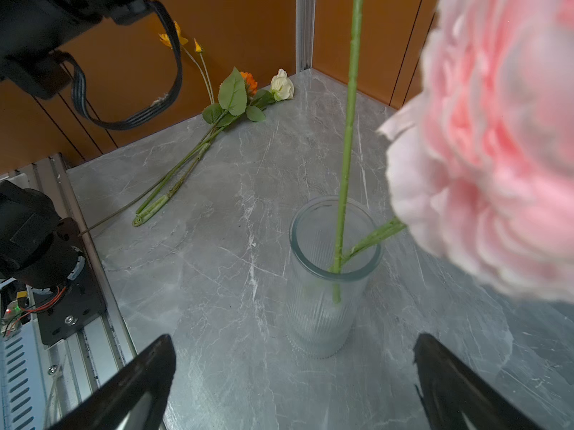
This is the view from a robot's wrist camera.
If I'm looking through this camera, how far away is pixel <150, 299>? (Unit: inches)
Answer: 14.0 in
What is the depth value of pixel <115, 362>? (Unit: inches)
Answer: 12.4 in
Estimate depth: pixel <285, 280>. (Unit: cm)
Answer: 36.4 cm
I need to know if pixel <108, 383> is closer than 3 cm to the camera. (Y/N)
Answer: N
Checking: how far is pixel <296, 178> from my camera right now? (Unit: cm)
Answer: 48.9 cm
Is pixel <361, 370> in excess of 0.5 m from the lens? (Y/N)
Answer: N
